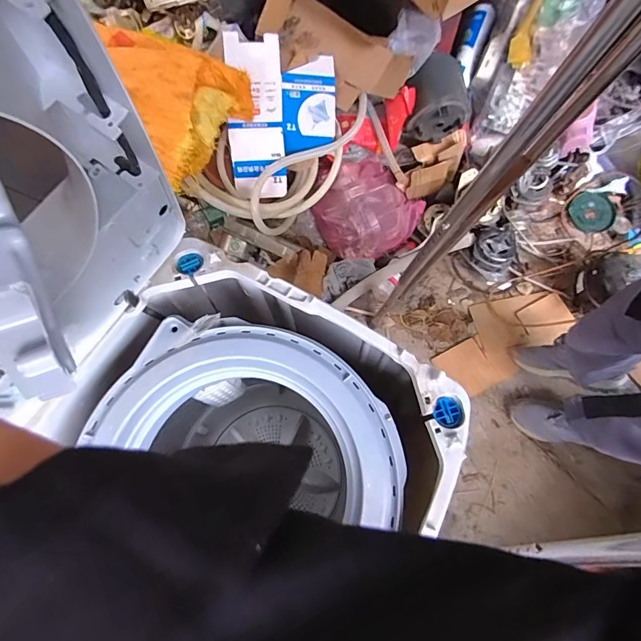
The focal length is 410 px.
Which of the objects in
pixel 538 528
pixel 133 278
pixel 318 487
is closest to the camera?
pixel 133 278

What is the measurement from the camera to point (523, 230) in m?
1.26

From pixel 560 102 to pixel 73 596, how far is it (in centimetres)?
142.6

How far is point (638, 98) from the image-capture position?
3.958 feet

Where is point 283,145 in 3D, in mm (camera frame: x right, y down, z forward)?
(-94, -448, 1054)

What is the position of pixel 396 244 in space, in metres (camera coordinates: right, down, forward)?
(0.224, -0.224, 1.209)

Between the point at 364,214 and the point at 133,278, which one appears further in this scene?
the point at 364,214

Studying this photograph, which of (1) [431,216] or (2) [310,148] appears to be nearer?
(2) [310,148]

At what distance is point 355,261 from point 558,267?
0.59 meters

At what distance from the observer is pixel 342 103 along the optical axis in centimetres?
107.2

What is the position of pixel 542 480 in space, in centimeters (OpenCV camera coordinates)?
(57.5, 41.4, 106.3)

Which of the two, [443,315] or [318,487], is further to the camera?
[443,315]

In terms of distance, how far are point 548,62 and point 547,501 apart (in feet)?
3.76

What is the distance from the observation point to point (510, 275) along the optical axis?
1.22m

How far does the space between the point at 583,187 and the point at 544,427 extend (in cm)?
76.2

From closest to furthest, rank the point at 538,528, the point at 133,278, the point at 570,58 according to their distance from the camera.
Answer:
1. the point at 133,278
2. the point at 538,528
3. the point at 570,58

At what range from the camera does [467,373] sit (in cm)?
114.8

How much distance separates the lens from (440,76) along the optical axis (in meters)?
1.08

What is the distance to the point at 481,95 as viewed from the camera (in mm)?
1173

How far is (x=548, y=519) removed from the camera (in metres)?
1.01

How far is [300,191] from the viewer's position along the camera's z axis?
1117mm

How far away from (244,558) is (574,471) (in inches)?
48.18

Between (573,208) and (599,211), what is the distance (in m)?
0.08
